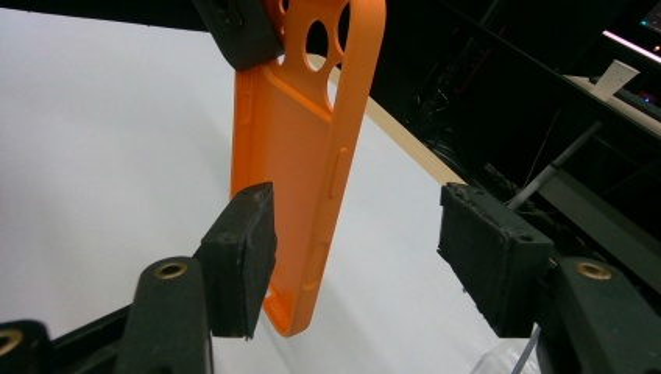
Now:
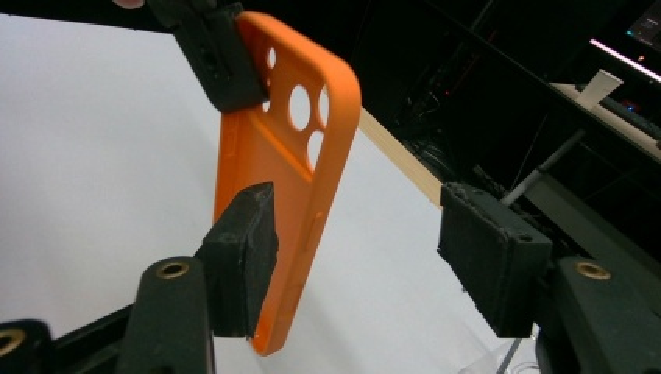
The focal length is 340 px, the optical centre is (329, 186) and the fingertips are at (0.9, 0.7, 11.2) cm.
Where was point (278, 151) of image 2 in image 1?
[295, 100]
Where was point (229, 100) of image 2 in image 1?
[243, 52]
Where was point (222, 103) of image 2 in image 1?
[235, 56]
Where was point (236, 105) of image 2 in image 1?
[250, 60]
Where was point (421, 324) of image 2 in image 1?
[440, 309]
